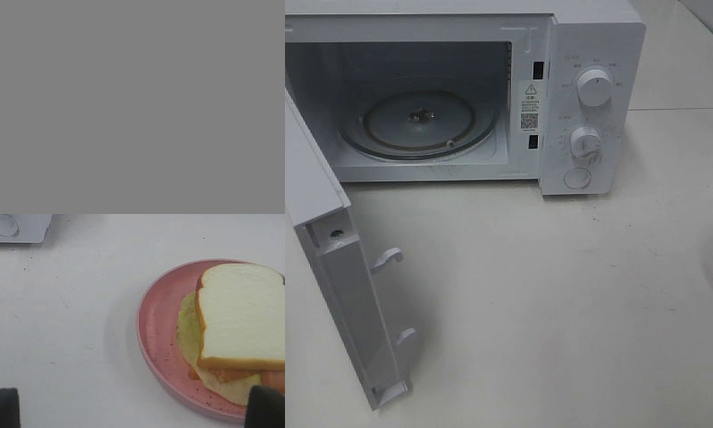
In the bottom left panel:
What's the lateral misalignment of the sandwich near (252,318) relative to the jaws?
0.13m right
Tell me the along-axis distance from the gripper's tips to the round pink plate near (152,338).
0.29m
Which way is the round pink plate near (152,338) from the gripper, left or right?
right
